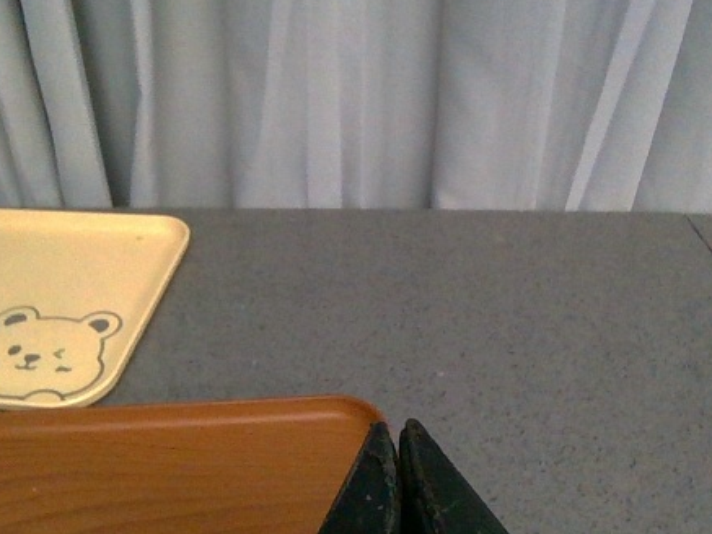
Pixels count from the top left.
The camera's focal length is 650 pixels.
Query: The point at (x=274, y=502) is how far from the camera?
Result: Approx. 33.9 cm
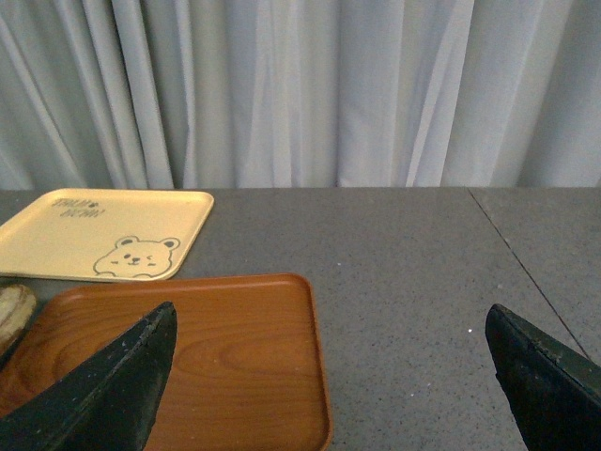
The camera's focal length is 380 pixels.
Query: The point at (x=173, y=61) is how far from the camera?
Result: Approx. 57.0 cm
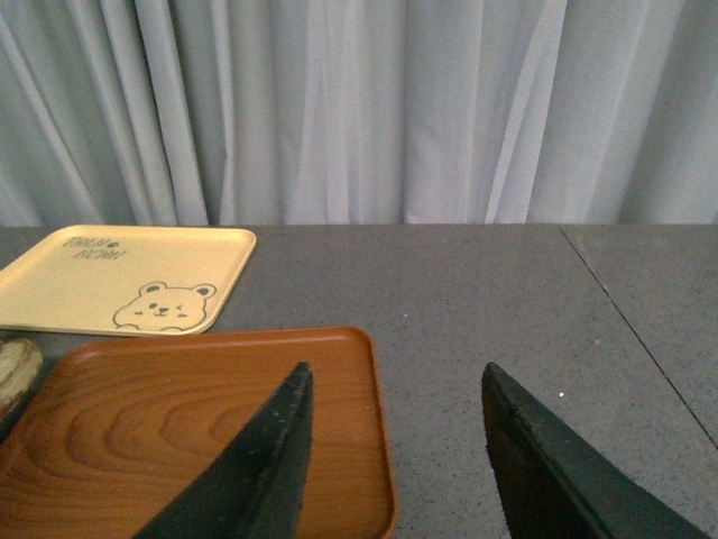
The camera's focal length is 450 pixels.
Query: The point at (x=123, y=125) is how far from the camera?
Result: Approx. 59.8 cm
